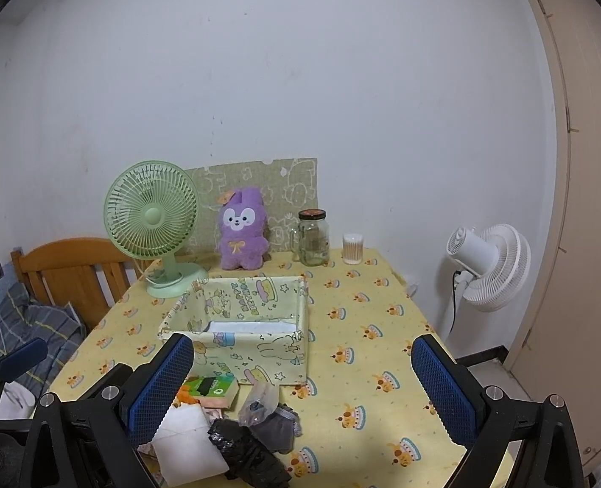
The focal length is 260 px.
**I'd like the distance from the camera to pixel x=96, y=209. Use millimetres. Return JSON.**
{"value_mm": 712}

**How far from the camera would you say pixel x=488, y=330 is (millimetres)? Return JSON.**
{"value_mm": 1004}

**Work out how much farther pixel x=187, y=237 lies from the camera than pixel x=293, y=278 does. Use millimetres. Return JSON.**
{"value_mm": 128}

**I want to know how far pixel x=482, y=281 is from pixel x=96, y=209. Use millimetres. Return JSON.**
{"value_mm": 1292}

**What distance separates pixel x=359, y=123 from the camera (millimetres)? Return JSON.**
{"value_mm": 688}

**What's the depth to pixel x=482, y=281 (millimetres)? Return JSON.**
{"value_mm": 646}

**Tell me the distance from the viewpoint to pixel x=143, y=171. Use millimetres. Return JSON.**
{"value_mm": 443}

